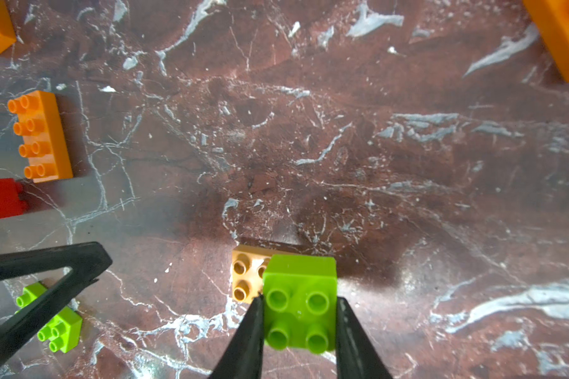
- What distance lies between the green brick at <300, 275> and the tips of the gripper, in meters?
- 0.02m
